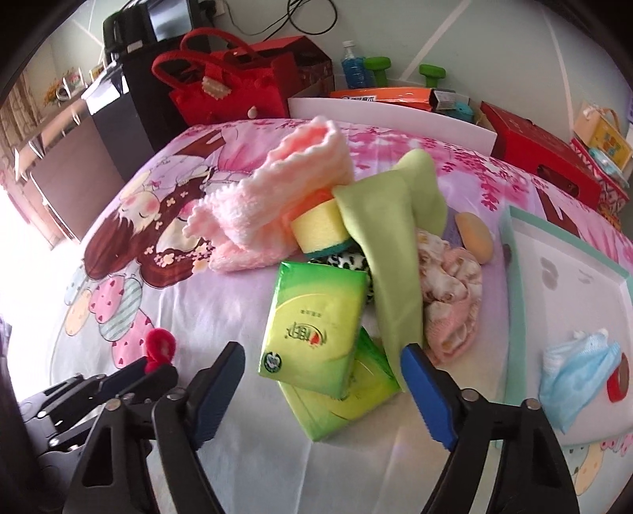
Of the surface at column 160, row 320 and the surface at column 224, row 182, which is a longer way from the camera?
surface at column 224, row 182

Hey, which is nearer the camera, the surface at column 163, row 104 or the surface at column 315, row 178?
surface at column 315, row 178

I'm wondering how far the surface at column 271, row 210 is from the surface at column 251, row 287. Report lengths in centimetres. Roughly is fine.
7

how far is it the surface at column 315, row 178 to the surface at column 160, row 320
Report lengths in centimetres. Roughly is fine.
17

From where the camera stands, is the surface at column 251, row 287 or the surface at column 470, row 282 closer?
surface at column 470, row 282

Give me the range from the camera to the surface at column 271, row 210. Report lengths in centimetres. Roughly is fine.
14

